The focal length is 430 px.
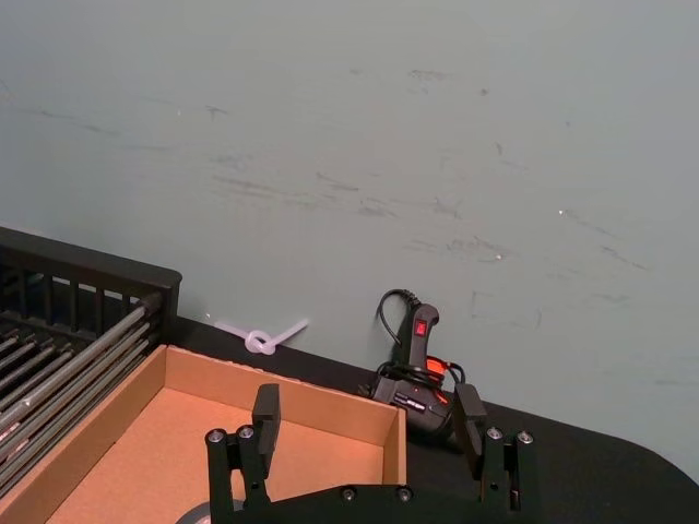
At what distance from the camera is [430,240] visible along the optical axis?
384 millimetres

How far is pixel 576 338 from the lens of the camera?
397mm

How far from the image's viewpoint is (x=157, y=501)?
0.852 feet

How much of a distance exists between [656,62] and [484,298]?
0.734 feet

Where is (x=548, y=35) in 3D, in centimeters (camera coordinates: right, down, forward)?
(14.8, -17.6, 32.1)

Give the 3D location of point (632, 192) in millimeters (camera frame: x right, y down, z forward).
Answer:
(229, -62, 348)

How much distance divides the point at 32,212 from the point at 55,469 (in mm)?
323

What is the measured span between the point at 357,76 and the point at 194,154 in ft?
0.535

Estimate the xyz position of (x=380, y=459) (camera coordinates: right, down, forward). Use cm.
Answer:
(2.2, 14.8, 33.2)

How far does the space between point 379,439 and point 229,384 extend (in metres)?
0.127

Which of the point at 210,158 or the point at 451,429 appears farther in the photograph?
the point at 210,158

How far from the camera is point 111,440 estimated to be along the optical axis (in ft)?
0.939

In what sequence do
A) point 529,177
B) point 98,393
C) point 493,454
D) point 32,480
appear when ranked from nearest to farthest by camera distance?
point 493,454, point 32,480, point 98,393, point 529,177

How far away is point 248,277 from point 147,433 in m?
0.169

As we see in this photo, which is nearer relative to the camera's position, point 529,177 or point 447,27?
point 447,27

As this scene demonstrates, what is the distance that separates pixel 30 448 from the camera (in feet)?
0.732

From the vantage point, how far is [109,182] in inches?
16.48

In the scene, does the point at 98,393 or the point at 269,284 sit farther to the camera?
the point at 269,284

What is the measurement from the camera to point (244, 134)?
37.9 cm

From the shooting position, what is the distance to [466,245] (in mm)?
381

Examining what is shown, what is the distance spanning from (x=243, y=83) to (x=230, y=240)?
143mm

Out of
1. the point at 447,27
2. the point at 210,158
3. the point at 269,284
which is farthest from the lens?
the point at 269,284

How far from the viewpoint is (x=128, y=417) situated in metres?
0.302
